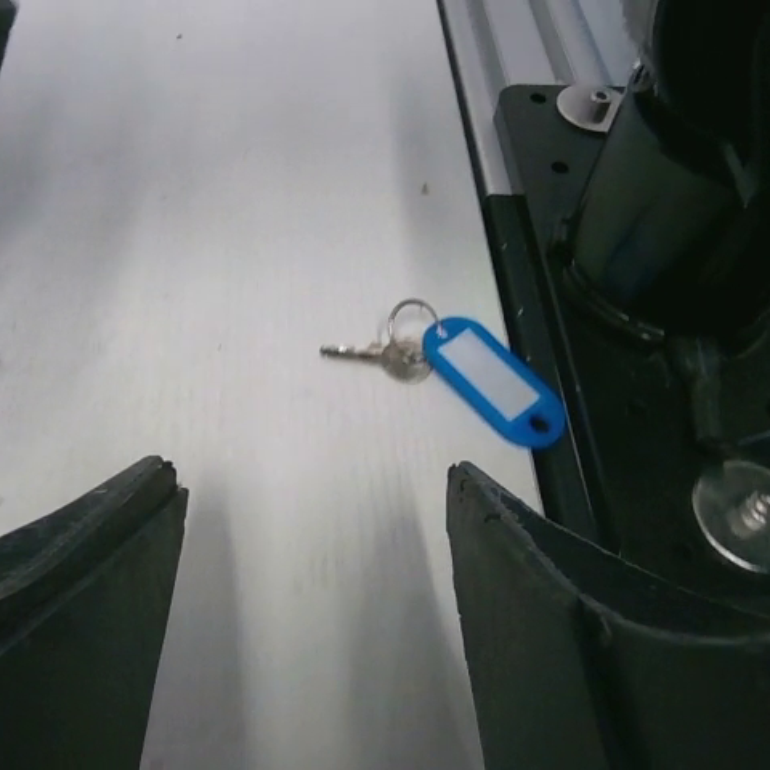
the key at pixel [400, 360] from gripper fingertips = 6.7 centimetres.
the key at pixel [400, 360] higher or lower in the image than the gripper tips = Higher.
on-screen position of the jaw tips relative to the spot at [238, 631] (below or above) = Above.
